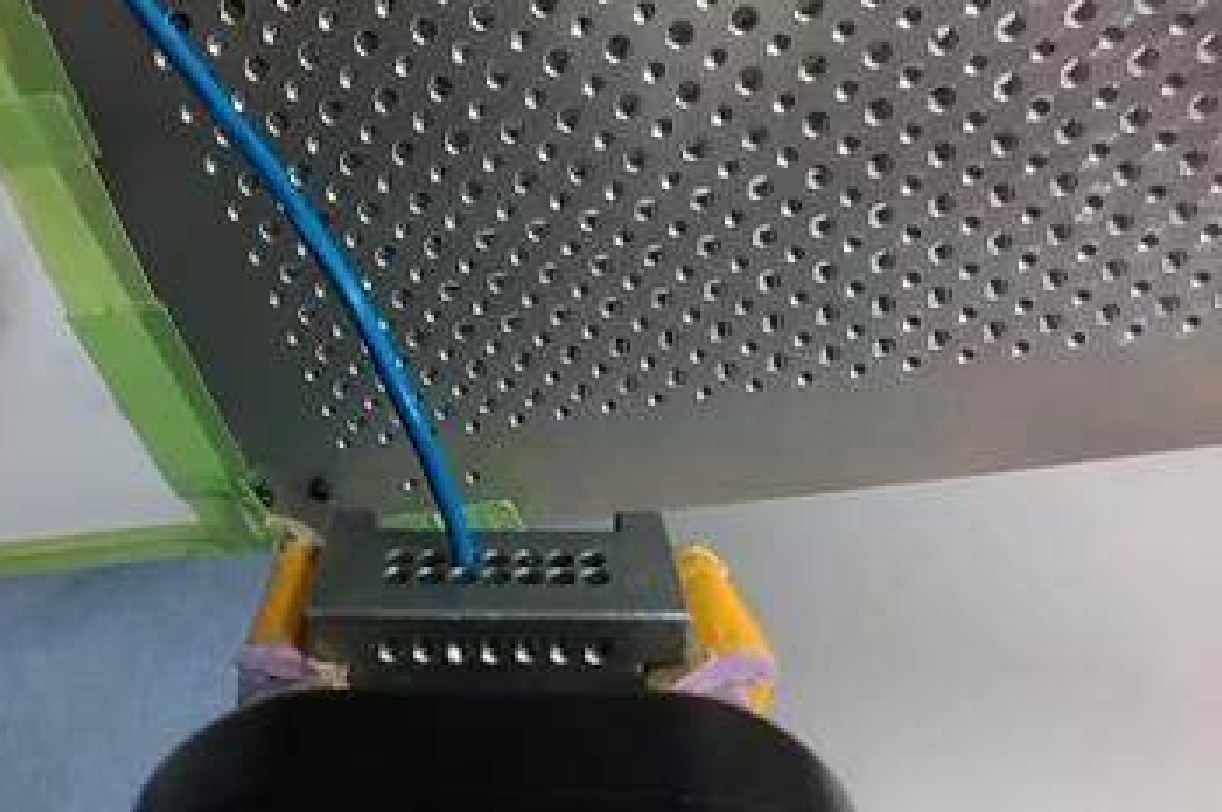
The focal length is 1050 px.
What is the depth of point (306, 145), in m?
0.378
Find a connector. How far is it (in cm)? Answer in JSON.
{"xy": [498, 593], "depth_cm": 12.5}
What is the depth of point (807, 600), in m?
0.799
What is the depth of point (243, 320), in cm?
43.2
